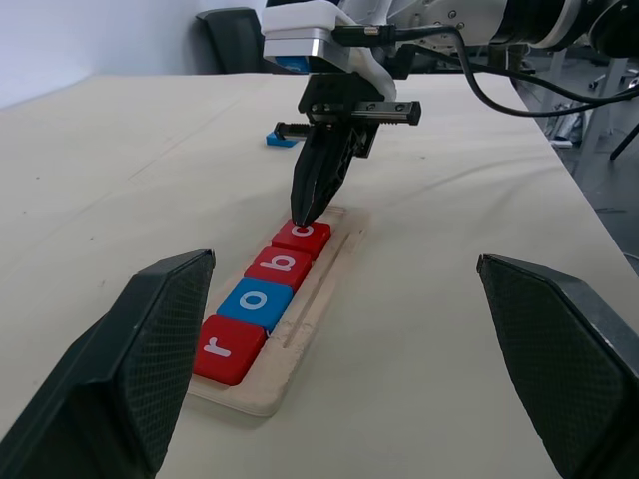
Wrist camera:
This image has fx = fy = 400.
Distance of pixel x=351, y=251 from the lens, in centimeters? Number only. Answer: 26.6
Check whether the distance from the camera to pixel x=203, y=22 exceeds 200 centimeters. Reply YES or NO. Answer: NO
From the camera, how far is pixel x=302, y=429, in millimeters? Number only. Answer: 166
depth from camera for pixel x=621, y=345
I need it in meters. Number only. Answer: 0.061
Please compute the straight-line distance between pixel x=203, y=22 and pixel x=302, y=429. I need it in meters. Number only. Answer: 1.166
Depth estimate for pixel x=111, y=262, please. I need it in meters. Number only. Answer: 0.275
